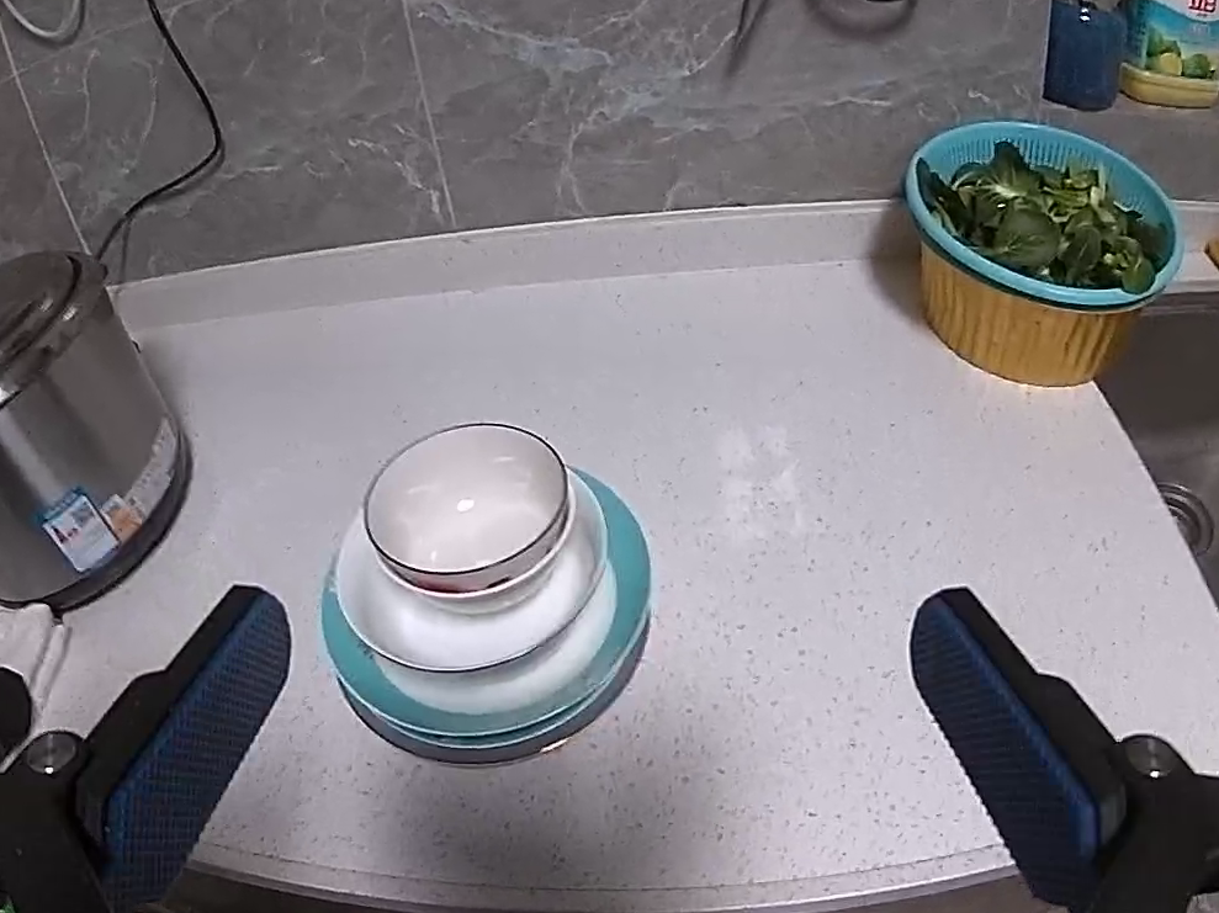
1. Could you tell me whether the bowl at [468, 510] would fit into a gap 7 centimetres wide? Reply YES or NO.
NO
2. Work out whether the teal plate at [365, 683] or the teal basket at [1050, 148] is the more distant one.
The teal basket, it's more distant.
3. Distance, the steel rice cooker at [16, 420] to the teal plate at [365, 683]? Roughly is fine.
Estimated: 30 centimetres.
